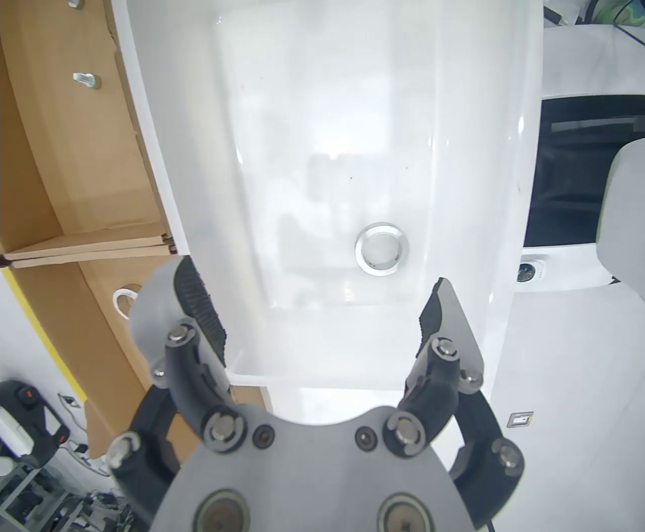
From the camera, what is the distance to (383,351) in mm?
283

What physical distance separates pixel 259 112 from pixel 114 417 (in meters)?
0.456

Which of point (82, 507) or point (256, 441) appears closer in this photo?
point (256, 441)

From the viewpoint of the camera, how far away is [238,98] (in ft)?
0.650

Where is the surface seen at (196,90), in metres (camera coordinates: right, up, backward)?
(-0.102, 0.154, -0.199)

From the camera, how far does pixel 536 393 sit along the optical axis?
1.119m

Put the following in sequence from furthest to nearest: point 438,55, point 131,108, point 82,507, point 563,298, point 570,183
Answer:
point 82,507
point 563,298
point 570,183
point 131,108
point 438,55

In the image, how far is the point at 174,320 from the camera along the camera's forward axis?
87 millimetres

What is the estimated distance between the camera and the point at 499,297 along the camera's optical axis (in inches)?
9.38

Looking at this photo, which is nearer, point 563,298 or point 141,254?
point 141,254

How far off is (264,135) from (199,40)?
91 mm

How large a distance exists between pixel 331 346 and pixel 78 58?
1.280 feet

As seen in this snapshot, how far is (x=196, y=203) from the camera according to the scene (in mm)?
223

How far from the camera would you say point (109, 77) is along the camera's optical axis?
0.665 ft

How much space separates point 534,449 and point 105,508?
4196 mm

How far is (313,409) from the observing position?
337 millimetres

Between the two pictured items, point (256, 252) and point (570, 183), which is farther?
point (570, 183)

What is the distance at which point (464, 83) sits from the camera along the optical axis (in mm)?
175

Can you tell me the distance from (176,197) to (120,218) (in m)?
0.177

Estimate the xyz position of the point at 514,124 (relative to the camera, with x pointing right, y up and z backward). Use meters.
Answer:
(0.160, 0.116, -0.181)

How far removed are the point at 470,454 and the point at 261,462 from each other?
0.186 feet

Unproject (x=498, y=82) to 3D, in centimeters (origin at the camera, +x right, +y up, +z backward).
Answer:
(14.1, 14.4, -17.1)

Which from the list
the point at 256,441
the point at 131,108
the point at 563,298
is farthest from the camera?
the point at 563,298
